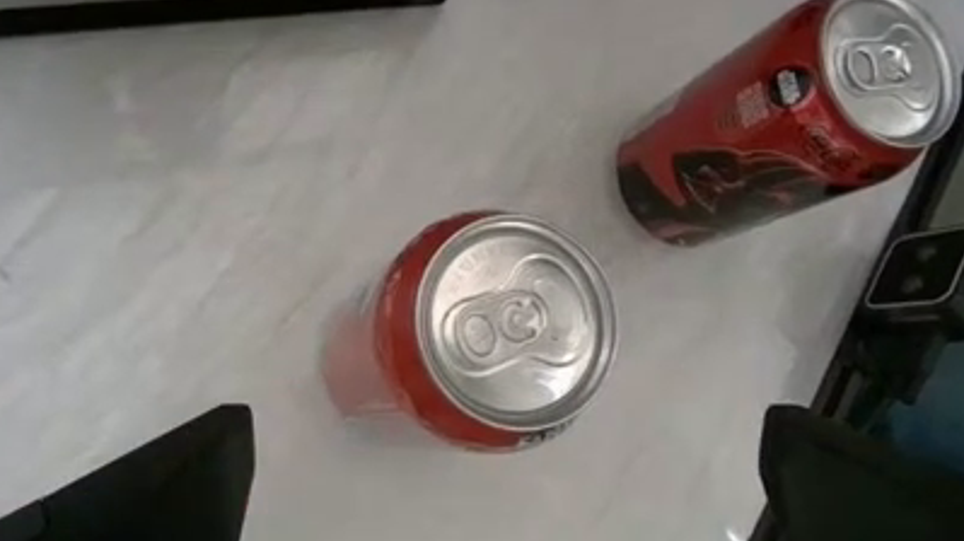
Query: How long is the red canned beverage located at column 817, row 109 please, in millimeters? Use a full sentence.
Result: The actual length of the red canned beverage located at column 817, row 109 is close to 123 mm.
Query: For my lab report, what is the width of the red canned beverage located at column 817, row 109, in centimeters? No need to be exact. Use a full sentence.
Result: The true width of the red canned beverage located at column 817, row 109 is 6 cm.
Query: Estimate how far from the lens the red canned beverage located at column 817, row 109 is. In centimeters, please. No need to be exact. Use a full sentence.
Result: The red canned beverage located at column 817, row 109 has a depth from the camera of 24 cm.
